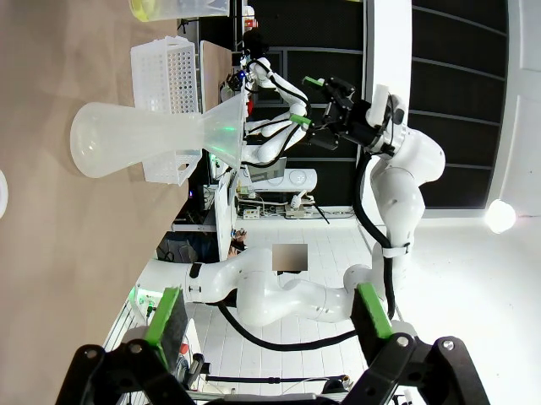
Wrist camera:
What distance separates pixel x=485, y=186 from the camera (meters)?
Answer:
Approximately 4.867 meters.
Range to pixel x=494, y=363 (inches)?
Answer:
It's about 90.7 inches away.
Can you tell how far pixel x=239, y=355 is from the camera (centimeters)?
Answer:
It's about 280.9 centimeters away.
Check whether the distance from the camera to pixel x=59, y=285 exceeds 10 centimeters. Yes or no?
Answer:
Yes
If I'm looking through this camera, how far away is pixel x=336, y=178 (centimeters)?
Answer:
Maybe 483.4 centimeters.
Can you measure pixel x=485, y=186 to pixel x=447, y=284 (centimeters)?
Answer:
I get 262.8 centimeters.
